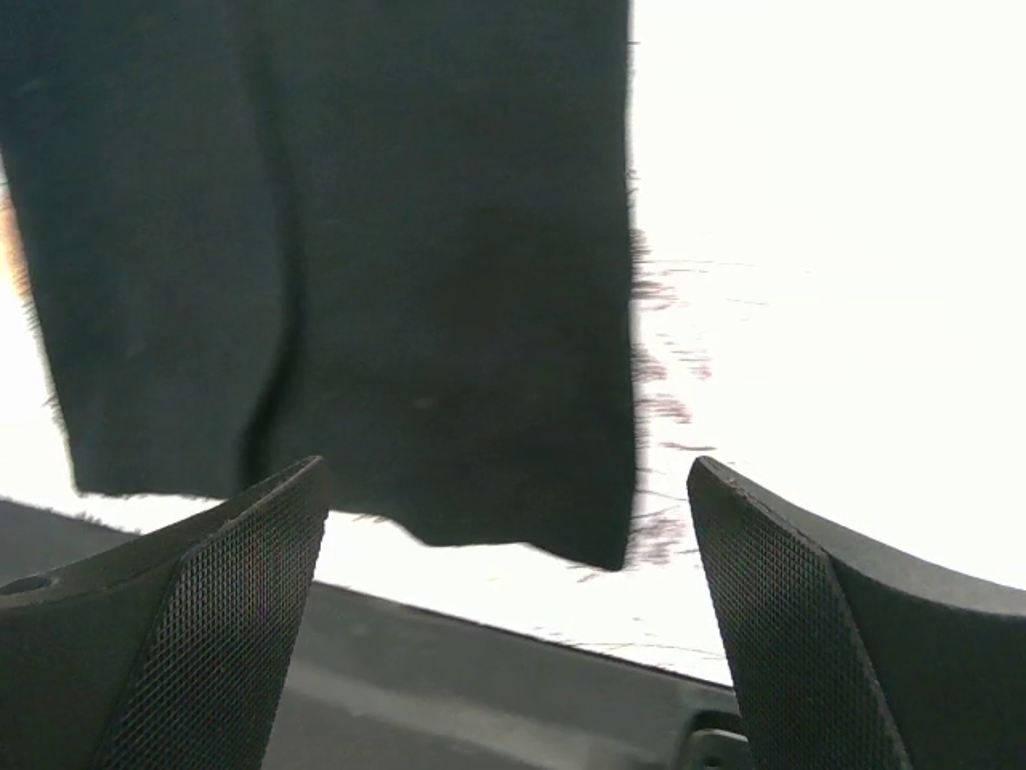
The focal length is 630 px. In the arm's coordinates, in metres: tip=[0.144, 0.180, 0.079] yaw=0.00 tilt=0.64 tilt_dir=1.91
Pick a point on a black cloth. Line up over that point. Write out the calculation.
Black cloth: at (326, 228)
Where the gripper would land: (559, 395)
Error right in the image ≈ -0.080 m
Error up in the image ≈ 0.054 m
Image right, in the arm's axes = (cos(yaw), sin(yaw)) = (cos(0.00), sin(0.00)) = (1.000, 0.000)
Image up, in the arm's axes = (-sin(yaw), cos(yaw)) = (0.000, 1.000)
Move = error right * image right + error up * image up = -0.080 * (1.000, 0.000) + 0.054 * (0.000, 1.000) = (-0.080, 0.054) m
Goal = tip + move = (0.144, 0.180) + (-0.080, 0.054) = (0.064, 0.234) m
Length of the move = sqrt((-0.080)^2 + 0.054^2) = 0.097 m
Lined up to begin with (within 0.02 m)? 0.097 >= 0.02, so no
